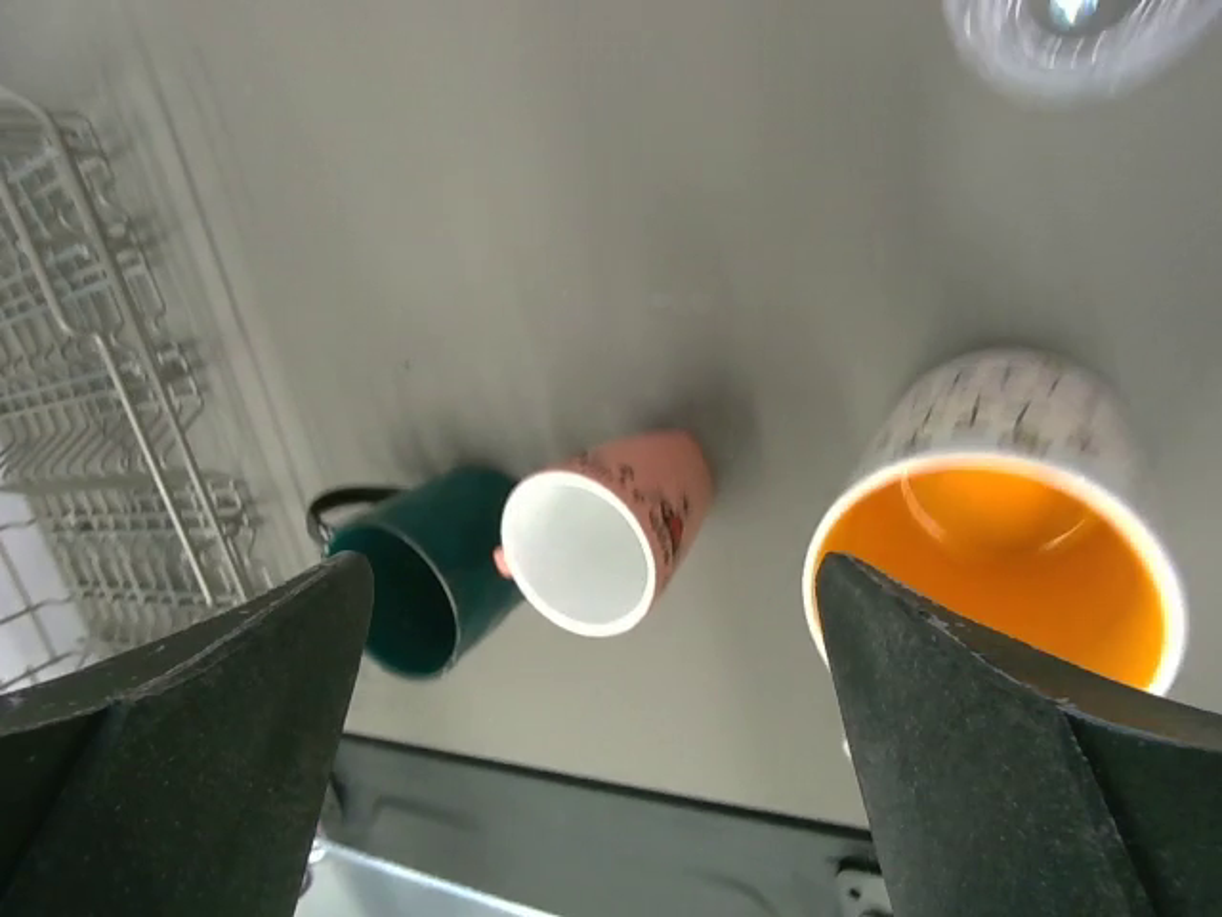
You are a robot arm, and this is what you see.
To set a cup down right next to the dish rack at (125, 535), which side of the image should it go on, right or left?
left

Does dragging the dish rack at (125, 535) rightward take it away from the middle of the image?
no

